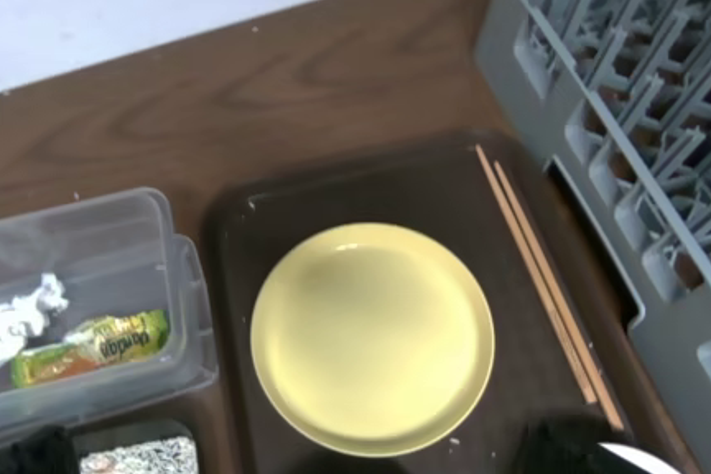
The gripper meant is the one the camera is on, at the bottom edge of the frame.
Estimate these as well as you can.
the black tray @ x=417, y=186 less than 20 centimetres from the end effector fingertips
A. Yes
B. No
B.
How far forward is the white tissue @ x=15, y=321, measured from the fingertips along where the gripper points?
A. 51 centimetres
B. 29 centimetres
B.
Find: distance between gripper tips and the plate @ x=374, y=343.
A. 13 centimetres
B. 8 centimetres
C. 20 centimetres
D. 33 centimetres
D.
Which direction, left or right, aligns the end effector with the white tissue @ x=15, y=321?
A. left
B. right
A.
